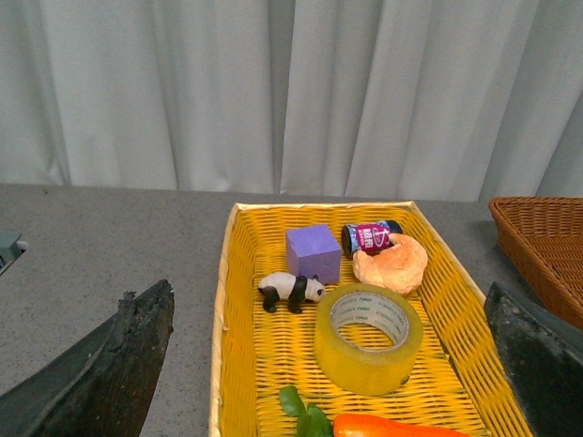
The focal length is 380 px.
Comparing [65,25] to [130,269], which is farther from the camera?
[65,25]

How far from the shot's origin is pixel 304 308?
461 mm

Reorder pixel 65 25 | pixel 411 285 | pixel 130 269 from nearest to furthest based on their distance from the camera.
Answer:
pixel 411 285 < pixel 130 269 < pixel 65 25

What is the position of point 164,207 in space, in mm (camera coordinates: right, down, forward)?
(-222, -19, 656)

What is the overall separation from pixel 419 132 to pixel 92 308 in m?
0.575

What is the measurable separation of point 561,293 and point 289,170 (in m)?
0.440

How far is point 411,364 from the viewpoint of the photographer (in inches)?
14.01

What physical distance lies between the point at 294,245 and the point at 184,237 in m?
0.205

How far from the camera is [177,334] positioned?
1.386ft

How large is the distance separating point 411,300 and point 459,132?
0.338 meters

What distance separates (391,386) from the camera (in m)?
0.359

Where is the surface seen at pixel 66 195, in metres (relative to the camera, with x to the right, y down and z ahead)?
(-0.409, -0.042, 0.676)

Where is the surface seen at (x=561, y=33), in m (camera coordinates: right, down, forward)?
(0.424, -0.291, 0.588)

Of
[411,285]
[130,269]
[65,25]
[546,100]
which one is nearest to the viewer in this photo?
[411,285]

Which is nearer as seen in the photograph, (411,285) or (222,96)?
(411,285)

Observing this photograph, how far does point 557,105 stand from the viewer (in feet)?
2.076

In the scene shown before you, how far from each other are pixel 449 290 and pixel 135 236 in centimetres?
45.4

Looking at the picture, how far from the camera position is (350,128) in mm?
654

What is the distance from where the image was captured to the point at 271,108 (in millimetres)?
633

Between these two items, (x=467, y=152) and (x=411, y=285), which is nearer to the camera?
(x=411, y=285)

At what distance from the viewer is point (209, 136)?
0.667 m

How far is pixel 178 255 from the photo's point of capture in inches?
21.48

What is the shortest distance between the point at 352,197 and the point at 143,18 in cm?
45.5
